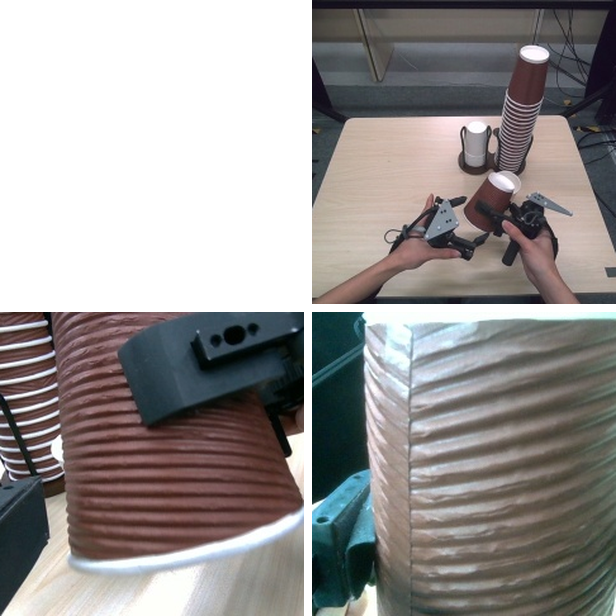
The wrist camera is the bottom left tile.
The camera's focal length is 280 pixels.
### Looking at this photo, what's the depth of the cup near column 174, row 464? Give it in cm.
About 6.4 centimeters

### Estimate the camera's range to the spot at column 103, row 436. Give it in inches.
About 2.7 inches

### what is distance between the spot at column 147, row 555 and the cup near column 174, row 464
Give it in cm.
About 2.2 centimeters

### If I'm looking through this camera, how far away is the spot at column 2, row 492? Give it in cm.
About 9.1 centimeters

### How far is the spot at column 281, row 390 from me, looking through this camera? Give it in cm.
About 12.3 centimeters

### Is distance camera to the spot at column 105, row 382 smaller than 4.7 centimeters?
No

